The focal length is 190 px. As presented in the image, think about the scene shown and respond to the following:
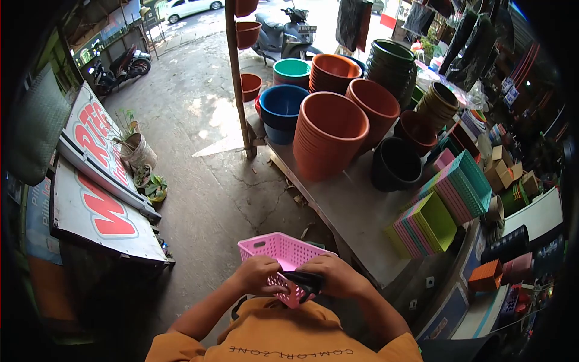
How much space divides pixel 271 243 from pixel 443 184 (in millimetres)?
836

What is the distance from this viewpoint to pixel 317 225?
144.2 cm

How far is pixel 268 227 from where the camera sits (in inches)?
55.37

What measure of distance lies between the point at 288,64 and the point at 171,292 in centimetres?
194.8

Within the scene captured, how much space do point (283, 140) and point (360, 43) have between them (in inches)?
27.61

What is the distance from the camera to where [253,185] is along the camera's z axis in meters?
1.560

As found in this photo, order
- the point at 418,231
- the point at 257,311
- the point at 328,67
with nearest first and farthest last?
the point at 257,311 < the point at 418,231 < the point at 328,67

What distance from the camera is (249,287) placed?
0.354 m

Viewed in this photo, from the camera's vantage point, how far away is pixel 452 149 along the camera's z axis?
3.519 feet

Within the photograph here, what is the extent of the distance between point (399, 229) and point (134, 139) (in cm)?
240.7

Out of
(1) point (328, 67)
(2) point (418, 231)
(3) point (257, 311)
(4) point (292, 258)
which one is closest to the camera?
(3) point (257, 311)

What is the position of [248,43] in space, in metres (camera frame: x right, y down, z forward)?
(-0.197, -0.651, 0.672)

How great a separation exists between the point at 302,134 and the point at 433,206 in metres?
1.721

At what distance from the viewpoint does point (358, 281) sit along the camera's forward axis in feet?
1.018

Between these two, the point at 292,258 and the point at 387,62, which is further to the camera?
the point at 387,62

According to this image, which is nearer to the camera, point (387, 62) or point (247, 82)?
point (387, 62)

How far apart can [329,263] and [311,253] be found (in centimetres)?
19.4

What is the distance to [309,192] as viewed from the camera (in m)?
1.076

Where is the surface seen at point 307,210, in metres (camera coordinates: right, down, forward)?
(0.134, 0.225, 1.514)

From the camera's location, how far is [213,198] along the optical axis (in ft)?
4.873

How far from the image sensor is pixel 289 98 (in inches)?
40.30

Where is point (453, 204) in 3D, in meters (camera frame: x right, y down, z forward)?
(0.811, 0.106, 0.659)
